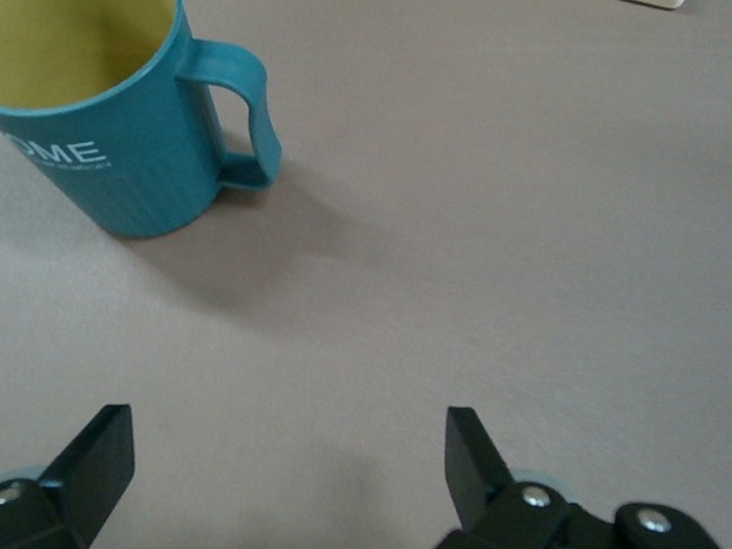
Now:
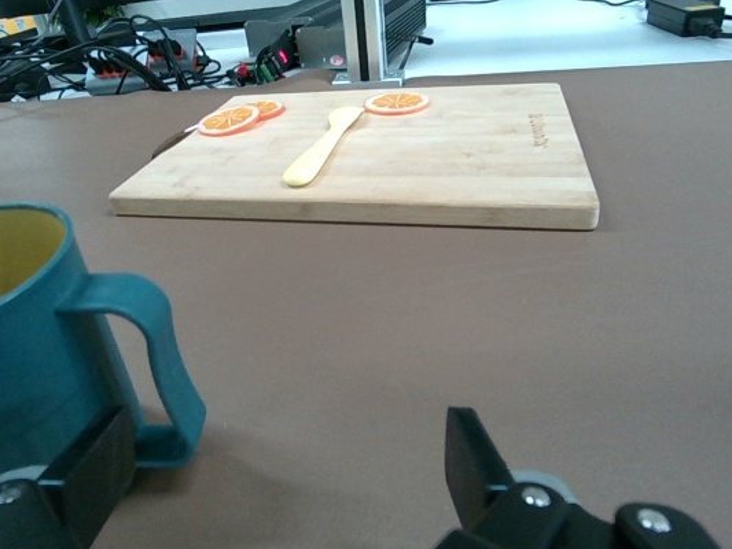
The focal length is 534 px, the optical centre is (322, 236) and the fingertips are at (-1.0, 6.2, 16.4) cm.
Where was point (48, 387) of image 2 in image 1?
[169, 135]
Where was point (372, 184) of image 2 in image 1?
out of view
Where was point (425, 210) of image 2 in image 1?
out of view
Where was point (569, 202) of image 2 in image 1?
out of view
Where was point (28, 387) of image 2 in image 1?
[155, 136]
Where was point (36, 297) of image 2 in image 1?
[161, 70]
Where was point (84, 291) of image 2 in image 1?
[197, 60]
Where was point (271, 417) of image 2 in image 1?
[333, 157]
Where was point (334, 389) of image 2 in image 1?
[390, 140]
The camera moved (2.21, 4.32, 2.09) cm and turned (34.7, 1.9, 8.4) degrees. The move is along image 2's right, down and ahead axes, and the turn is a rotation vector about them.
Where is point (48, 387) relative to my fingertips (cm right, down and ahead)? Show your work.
In image 1: (169, 135)
Lens distortion: small
With the camera's turn undone = (169, 135) rotated by (-34.7, -1.9, -8.4) degrees = (146, 502)
Shift in y = 502 - 387 = 115 px
Pixels from centre = 502 - 236 = 266 px
Depth = (focal length * move down - pixels from centre * move ahead) / shift = (534 * 4.32 - 266 * 2.09) / 115 = (2306.88 - 555.94) / 115 = 1750.94 / 115 = 15.2 cm
Right of the camera = (x - centre x) * depth / focal length = (48 - 322) * 15.2 / 534 = -7.8 cm
Down from the camera = (y - centre y) * depth / focal length = (387 - 236) * 15.2 / 534 = 4.3 cm
From the fingertips = (right, down, depth) - fingertips = (-7.8, 4.3, 15.2) - (-1.0, 6.2, 16.4) = (-6.8, -1.9, -1.2) cm
Between the fingers? no
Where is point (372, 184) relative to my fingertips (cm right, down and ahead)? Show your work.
In image 1: out of view, so can't triangulate
Depth by eye: about 35.4 cm
Right of the camera = (x - centre x) * depth / focal length = (372 - 322) * 35.4 / 534 = 3.3 cm
Down from the camera = (y - centre y) * depth / focal length = (184 - 236) * 35.4 / 534 = -3.4 cm
From the fingertips = (right, down, depth) - fingertips = (3.3, -3.4, 35.4) - (-1.0, 6.2, 16.4) = (4.3, -9.6, 19.0) cm
Between the fingers? no
